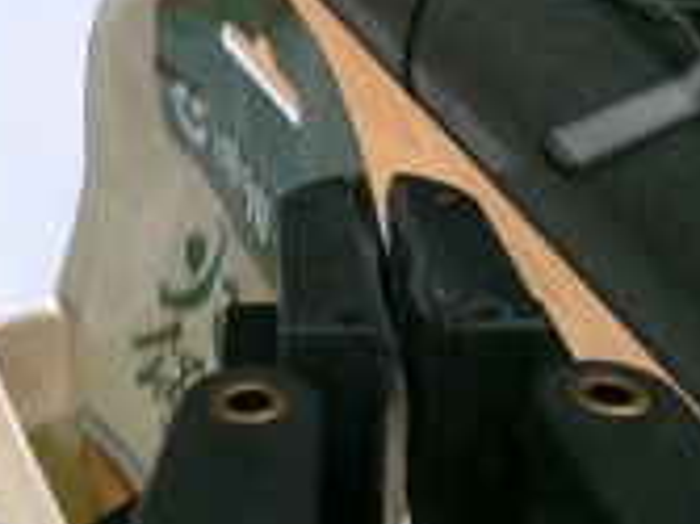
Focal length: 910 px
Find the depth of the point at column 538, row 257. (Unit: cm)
39.7

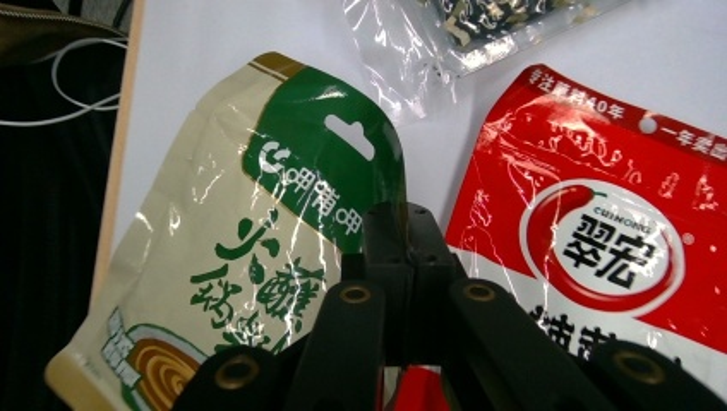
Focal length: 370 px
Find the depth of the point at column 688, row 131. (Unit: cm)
18.6

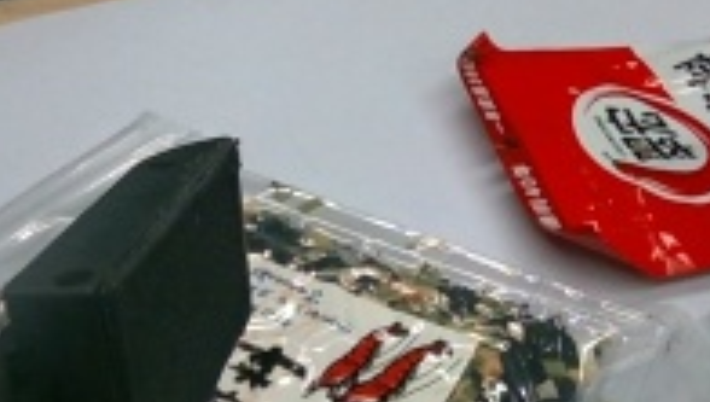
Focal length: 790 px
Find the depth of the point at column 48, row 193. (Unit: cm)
31.2

